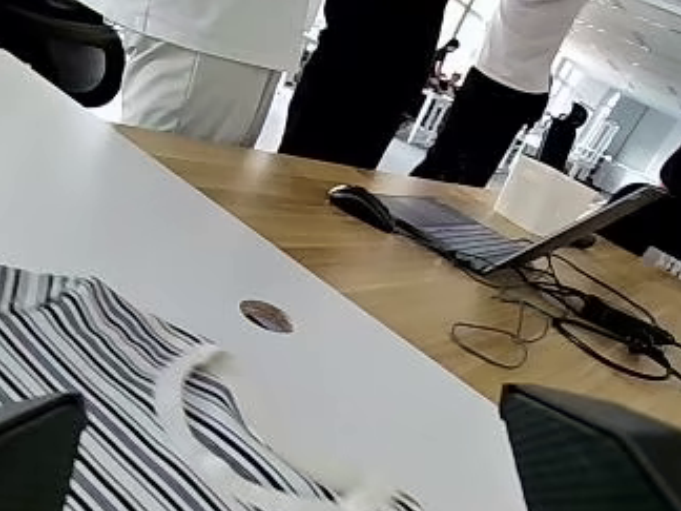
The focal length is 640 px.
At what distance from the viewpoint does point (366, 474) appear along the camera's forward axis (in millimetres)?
338

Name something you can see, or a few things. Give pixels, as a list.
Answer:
- laptop (461, 228)

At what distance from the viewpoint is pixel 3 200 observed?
1.516 feet

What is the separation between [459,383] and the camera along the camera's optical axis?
490 millimetres

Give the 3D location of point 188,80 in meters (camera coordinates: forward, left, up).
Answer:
(0.932, 0.217, 0.244)

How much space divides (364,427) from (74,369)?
17.0cm

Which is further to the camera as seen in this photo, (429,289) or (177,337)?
(429,289)

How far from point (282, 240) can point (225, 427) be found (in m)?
0.34

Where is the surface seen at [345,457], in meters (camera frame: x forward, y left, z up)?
(0.346, -0.003, -0.113)

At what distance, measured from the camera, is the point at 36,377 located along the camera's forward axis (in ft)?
0.98

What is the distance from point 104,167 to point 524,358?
437 millimetres

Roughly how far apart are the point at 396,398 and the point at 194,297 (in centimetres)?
15.7

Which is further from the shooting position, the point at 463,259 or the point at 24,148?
the point at 463,259

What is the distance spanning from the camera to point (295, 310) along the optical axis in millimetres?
490

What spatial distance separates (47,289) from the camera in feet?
1.21

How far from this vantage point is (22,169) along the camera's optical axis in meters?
0.52

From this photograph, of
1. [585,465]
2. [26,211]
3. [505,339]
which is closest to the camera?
[585,465]

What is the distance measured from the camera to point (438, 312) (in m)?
0.64
